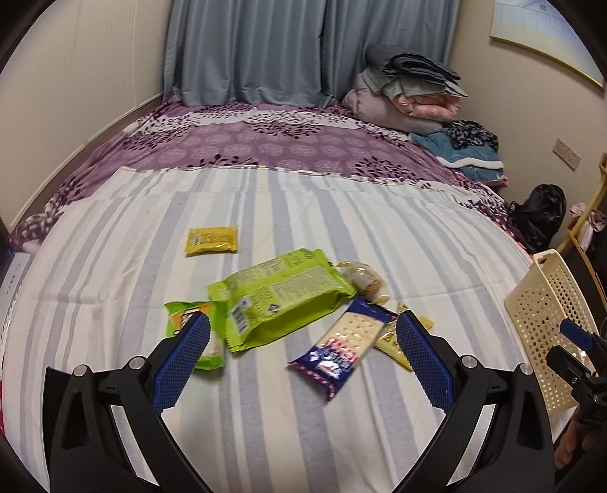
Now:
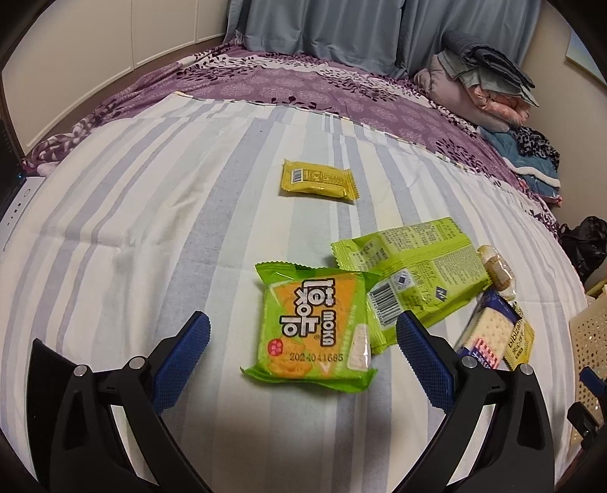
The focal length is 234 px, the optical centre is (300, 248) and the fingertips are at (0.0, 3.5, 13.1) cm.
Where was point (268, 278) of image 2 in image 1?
[170, 311]
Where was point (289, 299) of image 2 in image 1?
[178, 320]
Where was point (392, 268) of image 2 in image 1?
[239, 296]
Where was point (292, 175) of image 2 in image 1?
[194, 240]
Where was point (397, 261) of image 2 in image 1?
[241, 291]
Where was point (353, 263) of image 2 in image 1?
[220, 296]
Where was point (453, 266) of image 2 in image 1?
[292, 286]
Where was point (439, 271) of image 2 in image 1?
[275, 293]
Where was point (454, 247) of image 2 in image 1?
[297, 272]
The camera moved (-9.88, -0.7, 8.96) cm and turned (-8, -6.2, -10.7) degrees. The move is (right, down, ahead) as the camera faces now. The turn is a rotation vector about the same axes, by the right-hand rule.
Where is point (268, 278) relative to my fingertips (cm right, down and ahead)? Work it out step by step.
Same point in image 1: (170, 311)
Lens distortion: too large to triangulate
Depth ~ 13.9 cm
Right of the camera = (x - centre x) * depth / focal length = (268 - 300) * 13.9 / 234 = -1.9 cm
Down from the camera = (y - centre y) * depth / focal length = (278 - 248) * 13.9 / 234 = 1.8 cm
Offset = (right, down, depth) - fingertips = (-1.9, 1.8, 13.9) - (0.0, 3.5, 13.1) = (-1.9, -1.7, 0.8) cm
Would closing now pinch that exact spot? maybe
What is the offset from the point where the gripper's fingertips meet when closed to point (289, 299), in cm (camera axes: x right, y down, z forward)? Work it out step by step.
Same point in image 1: (178, 320)
Lens distortion: too large to triangulate
Depth ~ 12.6 cm
Right of the camera = (x - centre x) * depth / focal length = (289 - 300) * 12.6 / 234 = -0.6 cm
Down from the camera = (y - centre y) * depth / focal length = (299 - 248) * 12.6 / 234 = 2.7 cm
Offset = (right, down, depth) - fingertips = (-0.6, 2.7, 12.6) - (0.0, 3.5, 13.1) = (-0.6, -0.8, -0.5) cm
Would closing now pinch that exact spot? yes
